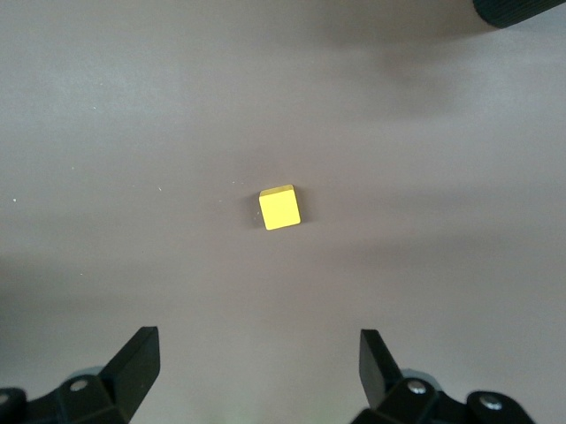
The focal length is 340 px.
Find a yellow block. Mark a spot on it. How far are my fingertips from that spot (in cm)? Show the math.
Where the fingertips would meet: pixel (262, 337), depth ≈ 16.4 cm
Yellow block: pixel (278, 202), depth ≈ 47.1 cm
Forward = object depth - fingertip depth = 47.1 - 16.4 = 30.7 cm
Right of the fingertips ≈ 0.1 cm
Down from the fingertips ≈ -7.4 cm
Straight-line distance = √(forward² + right² + down²) = √(30.7² + 0.1² + (-7.4)²) = 31.6 cm
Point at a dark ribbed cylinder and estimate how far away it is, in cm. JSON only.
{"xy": [501, 13], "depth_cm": 43.0}
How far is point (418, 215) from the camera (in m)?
0.532
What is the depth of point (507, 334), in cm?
58.8
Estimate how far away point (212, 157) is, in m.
0.504
